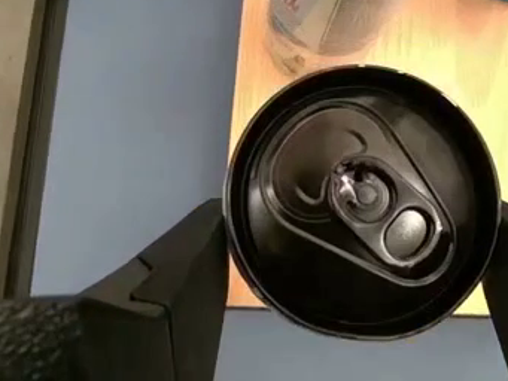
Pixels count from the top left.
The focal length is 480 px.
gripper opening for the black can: 5 cm
